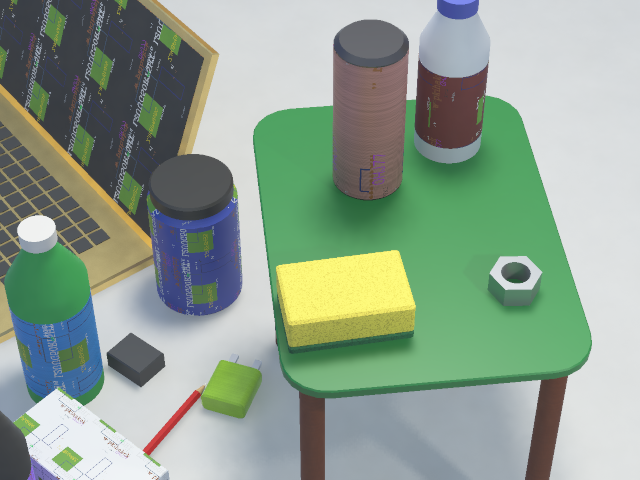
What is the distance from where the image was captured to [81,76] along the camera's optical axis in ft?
4.76

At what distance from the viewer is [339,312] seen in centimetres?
98.5

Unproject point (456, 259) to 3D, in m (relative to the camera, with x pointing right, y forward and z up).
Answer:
(0.098, 1.064, -0.014)

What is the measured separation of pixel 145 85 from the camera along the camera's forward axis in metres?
1.37

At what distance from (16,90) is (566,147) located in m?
0.58

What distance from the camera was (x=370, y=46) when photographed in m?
1.02

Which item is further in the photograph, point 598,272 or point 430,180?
point 598,272

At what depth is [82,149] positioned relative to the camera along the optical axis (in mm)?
1469

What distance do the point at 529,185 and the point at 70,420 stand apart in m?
0.41

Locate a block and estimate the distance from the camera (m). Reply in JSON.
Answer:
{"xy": [135, 359], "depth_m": 1.299}

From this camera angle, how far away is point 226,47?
1.65 metres

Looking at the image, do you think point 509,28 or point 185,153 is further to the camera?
point 509,28

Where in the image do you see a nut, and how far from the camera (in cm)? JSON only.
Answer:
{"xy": [514, 290], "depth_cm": 102.0}

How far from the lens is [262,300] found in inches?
54.14

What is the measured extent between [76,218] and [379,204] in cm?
43.3

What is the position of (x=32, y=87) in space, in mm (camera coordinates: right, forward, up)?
(-296, 1521, 157)

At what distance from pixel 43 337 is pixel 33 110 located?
1.262ft

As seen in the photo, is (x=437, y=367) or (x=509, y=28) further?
(x=509, y=28)

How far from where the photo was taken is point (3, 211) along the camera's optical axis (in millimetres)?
1442
